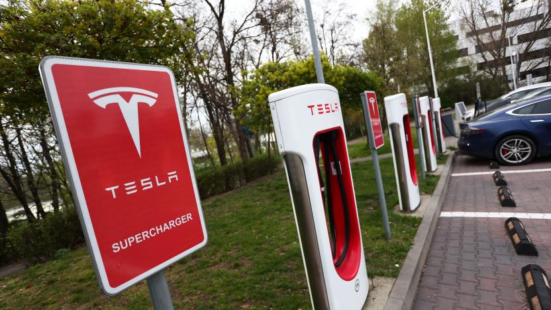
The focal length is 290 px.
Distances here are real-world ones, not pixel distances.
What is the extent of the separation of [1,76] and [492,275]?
287 inches

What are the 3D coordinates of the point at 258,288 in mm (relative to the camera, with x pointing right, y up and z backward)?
(-210, -1659, -3652)

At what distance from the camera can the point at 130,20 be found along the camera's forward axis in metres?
5.22

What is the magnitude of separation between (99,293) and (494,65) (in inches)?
1417

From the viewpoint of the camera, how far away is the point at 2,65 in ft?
14.7

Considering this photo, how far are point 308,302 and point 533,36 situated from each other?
1106 inches

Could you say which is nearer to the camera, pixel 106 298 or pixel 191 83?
pixel 106 298

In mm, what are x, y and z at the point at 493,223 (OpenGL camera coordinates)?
(3421, -1075, -4605)

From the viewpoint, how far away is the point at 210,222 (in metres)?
7.23

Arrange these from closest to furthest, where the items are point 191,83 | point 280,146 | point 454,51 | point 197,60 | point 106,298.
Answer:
point 280,146 → point 106,298 → point 197,60 → point 191,83 → point 454,51

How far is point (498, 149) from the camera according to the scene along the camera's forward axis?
749cm

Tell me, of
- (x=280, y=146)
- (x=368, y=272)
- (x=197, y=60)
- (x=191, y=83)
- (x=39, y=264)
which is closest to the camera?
(x=280, y=146)

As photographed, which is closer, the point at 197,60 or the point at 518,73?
the point at 197,60

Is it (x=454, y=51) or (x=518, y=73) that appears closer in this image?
(x=518, y=73)

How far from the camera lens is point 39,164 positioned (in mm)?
11203

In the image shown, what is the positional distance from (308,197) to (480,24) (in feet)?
102

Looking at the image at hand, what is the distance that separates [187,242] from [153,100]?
2.31 ft

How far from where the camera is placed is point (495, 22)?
24016 millimetres

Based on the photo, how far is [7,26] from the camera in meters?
4.55

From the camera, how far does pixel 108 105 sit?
1184 mm

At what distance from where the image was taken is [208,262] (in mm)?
4809

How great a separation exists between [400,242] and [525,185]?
3.75 m

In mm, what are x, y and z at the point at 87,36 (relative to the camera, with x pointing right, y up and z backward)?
(-3089, 1945, -4832)
